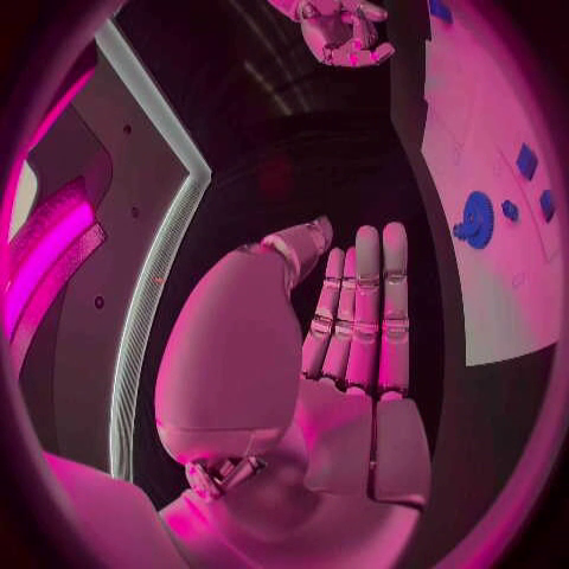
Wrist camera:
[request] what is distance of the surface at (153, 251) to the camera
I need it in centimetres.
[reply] 124.3 cm or so.
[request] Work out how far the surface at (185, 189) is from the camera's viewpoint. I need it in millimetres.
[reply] Its depth is about 1490 mm.
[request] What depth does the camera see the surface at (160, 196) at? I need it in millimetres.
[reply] Somewhere near 1268 mm.
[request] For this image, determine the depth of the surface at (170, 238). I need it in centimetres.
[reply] Roughly 134.0 cm.
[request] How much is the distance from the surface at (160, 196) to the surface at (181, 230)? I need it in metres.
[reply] Close to 0.400 m.
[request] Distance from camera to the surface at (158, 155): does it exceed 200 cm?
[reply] nope
